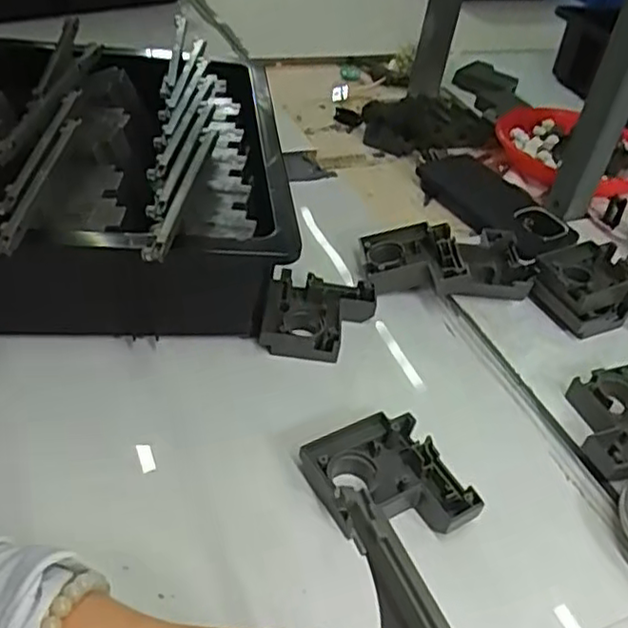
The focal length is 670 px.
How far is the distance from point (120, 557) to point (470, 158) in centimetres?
58.3

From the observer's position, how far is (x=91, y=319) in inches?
17.95

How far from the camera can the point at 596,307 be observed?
53.1 cm

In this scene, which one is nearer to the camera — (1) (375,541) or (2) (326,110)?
(1) (375,541)

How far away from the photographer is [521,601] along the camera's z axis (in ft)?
1.207

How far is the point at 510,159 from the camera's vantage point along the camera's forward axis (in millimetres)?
761

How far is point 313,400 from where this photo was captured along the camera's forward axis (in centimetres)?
44.6

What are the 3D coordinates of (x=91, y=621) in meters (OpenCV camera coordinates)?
(-0.082, 0.114, 0.248)

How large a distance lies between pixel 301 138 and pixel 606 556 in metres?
0.539

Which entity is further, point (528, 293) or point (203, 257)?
point (528, 293)

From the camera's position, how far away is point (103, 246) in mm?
407

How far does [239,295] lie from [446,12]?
1.798 ft

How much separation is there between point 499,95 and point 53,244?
0.635 meters

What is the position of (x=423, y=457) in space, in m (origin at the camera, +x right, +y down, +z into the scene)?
(0.067, 0.087, 0.409)

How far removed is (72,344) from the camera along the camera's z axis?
0.467 meters

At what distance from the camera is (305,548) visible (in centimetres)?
37.0

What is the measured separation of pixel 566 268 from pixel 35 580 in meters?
0.453

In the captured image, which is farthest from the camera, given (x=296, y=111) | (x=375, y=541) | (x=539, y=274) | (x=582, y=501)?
(x=296, y=111)

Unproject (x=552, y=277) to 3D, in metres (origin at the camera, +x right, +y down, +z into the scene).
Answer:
(0.193, -0.030, 0.545)

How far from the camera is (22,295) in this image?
17.06 inches

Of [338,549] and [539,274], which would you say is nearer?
[338,549]

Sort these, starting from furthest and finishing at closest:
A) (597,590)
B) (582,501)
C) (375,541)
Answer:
(582,501) → (597,590) → (375,541)

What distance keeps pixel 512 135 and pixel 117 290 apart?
53.7 centimetres
